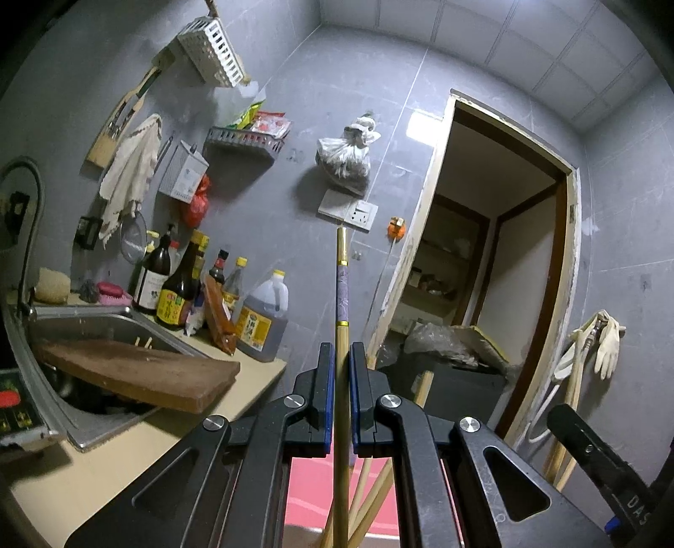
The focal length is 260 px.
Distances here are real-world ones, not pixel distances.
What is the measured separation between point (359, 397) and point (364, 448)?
0.021 metres

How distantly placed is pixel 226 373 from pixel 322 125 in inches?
33.37

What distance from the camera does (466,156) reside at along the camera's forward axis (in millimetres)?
1510

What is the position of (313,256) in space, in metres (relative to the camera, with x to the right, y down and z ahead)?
(-0.077, -0.085, 0.781)

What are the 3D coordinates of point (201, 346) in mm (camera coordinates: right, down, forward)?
(-351, 157, 581)

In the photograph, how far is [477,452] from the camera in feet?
0.167

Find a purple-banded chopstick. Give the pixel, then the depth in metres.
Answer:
(342, 290), 0.154 metres

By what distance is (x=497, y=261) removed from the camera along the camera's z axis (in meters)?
1.772

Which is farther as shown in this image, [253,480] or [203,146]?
[203,146]

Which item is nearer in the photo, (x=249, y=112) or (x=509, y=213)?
(x=249, y=112)

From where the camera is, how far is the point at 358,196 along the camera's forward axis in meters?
0.781

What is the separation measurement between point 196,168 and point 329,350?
787mm

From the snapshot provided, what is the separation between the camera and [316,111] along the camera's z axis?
0.815 metres

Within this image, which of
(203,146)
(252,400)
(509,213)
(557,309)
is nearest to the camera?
(252,400)

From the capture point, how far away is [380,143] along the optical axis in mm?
800

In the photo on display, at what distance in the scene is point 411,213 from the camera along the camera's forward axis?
30.96 inches

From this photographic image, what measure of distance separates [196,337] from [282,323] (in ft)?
0.823

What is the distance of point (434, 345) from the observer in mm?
1255
